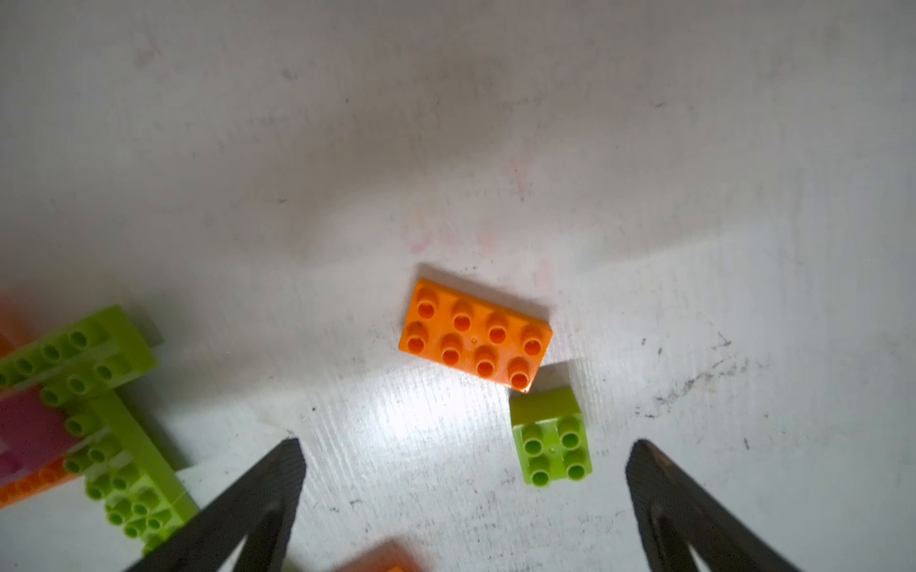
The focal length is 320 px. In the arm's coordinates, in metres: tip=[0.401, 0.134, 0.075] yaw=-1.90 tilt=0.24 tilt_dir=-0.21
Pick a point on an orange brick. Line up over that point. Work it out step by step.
Orange brick: at (469, 334)
Spot straight below the gripper: (466, 368)
Error right in the picture ≈ 0.001 m
Error up in the picture ≈ 0.016 m
Picture right, in the arm's axes = (cos(yaw), sin(yaw)) = (cos(-1.90), sin(-1.90)) = (-0.323, -0.946)
Picture up, in the arm's axes = (-sin(yaw), cos(yaw)) = (0.946, -0.323)
Move = error right × picture right + error up × picture up = 0.001 × (-0.323, -0.946) + 0.016 × (0.946, -0.323) = (0.015, -0.006) m
New position = tip + move = (0.401, 0.134) + (0.015, -0.006) = (0.416, 0.128) m
Length of the move = √(0.015² + (-0.006)²) = 0.016 m
Already lined up (within 0.02 m)? 0.016 < 0.02, so yes
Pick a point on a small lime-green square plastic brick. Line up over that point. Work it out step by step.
Small lime-green square plastic brick: at (548, 427)
Spot straight below the gripper: (466, 368)
Error right in the picture ≈ 0.038 m
Error up in the picture ≈ -0.023 m
Picture right, in the arm's axes = (cos(yaw), sin(yaw)) = (cos(-1.90), sin(-1.90)) = (-0.323, -0.946)
Picture up, in the arm's axes = (-sin(yaw), cos(yaw)) = (0.946, -0.323)
Move = error right × picture right + error up × picture up = 0.038 × (-0.323, -0.946) + (-0.023) × (0.946, -0.323) = (-0.034, -0.029) m
New position = tip + move = (0.401, 0.134) + (-0.034, -0.029) = (0.367, 0.105) m
Length of the move = √((-0.034)² + (-0.029)²) = 0.045 m
Already lined up (within 0.02 m)? 0.045 ≥ 0.02, so no
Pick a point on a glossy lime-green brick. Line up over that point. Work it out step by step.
Glossy lime-green brick: at (131, 479)
Spot straight below the gripper: (466, 368)
Error right in the picture ≈ -0.168 m
Error up in the picture ≈ -0.055 m
Picture right, in the arm's axes = (cos(yaw), sin(yaw)) = (cos(-1.90), sin(-1.90)) = (-0.323, -0.946)
Picture up, in the arm's axes = (-sin(yaw), cos(yaw)) = (0.946, -0.323)
Move = error right × picture right + error up × picture up = -0.168 × (-0.323, -0.946) + (-0.055) × (0.946, -0.323) = (0.002, 0.177) m
New position = tip + move = (0.401, 0.134) + (0.002, 0.177) = (0.403, 0.311) m
Length of the move = √(0.002² + 0.177²) = 0.177 m
Already lined up (within 0.02 m)? 0.177 ≥ 0.02, so no
